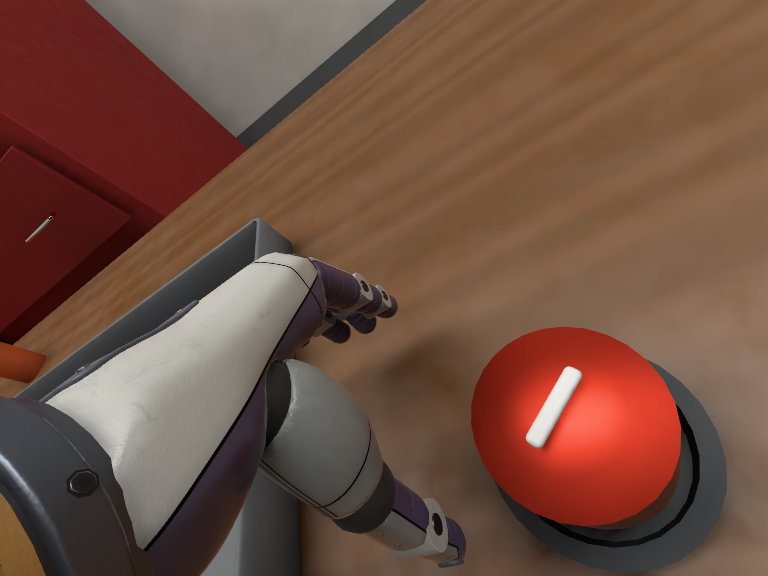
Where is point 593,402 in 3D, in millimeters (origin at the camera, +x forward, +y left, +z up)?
(125, -69, -38)

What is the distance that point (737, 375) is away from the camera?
0.163 meters

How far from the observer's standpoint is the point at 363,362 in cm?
28.1

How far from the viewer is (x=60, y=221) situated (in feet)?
5.528

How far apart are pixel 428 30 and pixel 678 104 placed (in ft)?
1.137

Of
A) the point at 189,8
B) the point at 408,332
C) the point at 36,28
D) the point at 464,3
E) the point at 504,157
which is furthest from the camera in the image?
the point at 189,8

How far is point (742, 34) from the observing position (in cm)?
23.7

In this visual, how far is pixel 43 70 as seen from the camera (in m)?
1.616

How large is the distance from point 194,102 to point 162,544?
3.037 m

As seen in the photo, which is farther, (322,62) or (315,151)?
(322,62)

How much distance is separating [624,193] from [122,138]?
7.268 ft

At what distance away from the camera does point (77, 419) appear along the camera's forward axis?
6.6 centimetres

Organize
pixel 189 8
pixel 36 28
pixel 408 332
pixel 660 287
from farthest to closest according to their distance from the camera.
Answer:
pixel 189 8
pixel 36 28
pixel 408 332
pixel 660 287

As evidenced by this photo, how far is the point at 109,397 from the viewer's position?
0.068 m

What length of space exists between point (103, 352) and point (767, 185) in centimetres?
65.5

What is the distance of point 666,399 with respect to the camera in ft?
0.396

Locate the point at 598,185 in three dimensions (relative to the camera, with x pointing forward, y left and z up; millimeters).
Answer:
(243, -138, 66)

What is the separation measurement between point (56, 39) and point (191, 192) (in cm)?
85.0

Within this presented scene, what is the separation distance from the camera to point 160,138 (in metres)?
2.054

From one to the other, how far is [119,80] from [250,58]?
1.054 m

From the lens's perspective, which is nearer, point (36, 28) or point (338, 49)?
point (36, 28)

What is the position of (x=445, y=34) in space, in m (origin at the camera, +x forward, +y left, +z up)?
(0.451, -0.073, 0.302)

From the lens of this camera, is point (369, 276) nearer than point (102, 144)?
Yes
